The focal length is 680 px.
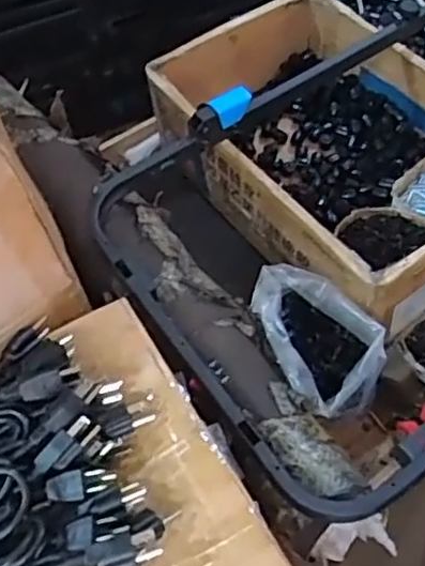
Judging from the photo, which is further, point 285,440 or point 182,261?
point 182,261

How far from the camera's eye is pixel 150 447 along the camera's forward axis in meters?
0.628

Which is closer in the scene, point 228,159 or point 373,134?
point 228,159

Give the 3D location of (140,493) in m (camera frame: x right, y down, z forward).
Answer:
(-0.058, 0.173, 0.579)

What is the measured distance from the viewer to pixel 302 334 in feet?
2.825

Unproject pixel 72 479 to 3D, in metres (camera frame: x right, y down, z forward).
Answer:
(-0.112, 0.157, 0.566)

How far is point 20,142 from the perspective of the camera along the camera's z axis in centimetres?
94.0

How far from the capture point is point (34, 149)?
3.104ft

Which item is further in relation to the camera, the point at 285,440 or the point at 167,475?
the point at 285,440

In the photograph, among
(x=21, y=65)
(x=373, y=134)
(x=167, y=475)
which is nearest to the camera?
(x=167, y=475)

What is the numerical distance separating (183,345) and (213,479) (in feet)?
0.521

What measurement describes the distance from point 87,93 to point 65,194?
105.8 centimetres

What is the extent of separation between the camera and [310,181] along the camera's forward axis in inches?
42.78

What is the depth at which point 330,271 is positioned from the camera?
32.81 inches

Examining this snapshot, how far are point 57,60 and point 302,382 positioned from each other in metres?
1.325

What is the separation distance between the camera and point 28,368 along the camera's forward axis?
2.122ft

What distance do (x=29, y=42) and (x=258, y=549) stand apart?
4.908 feet

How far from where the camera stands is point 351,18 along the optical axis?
105.8 cm

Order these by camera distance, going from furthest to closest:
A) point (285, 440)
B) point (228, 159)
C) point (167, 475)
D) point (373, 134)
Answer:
1. point (373, 134)
2. point (228, 159)
3. point (285, 440)
4. point (167, 475)

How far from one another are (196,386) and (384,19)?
2.804ft

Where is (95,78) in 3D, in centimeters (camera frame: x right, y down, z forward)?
(-31.7, -55.7, 185.3)

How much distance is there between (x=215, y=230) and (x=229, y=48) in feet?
1.015

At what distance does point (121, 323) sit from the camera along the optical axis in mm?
688
